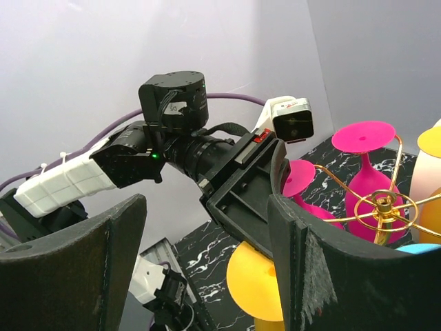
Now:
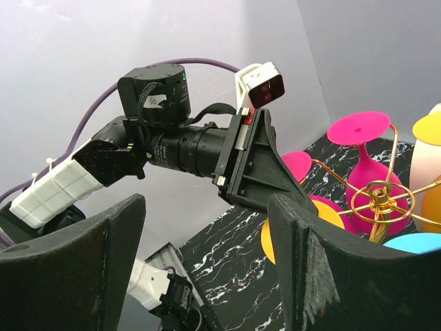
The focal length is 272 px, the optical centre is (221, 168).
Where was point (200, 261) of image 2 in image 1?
[195, 258]
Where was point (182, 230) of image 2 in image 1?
[179, 226]
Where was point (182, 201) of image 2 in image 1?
[180, 198]
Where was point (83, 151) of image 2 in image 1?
moved
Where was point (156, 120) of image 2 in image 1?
moved
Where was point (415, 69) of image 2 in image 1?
[420, 81]
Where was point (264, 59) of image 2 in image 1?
[271, 62]
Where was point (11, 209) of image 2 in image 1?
[15, 196]
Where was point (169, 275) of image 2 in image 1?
[164, 270]
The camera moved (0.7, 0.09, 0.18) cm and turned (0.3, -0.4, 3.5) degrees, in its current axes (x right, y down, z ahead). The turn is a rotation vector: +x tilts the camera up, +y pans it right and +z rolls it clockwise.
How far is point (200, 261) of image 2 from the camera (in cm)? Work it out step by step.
Match in image 1: (195, 258)
Lens distortion: small
Corrected for the turn = (195, 258) rotated by (-0.3, 0.4, -3.5) degrees = (202, 261)
Shift in x = 202 − 200 = 2 px, too small to triangulate
Depth ≈ 76.9 cm
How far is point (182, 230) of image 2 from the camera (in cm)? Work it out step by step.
Match in image 1: (179, 226)
Lens distortion: small
Corrected for the turn = (179, 226) rotated by (-0.3, 0.4, -3.5) degrees = (185, 230)
Shift in x = 185 − 182 = 3 px, too small to triangulate
Depth ≈ 89.6 cm
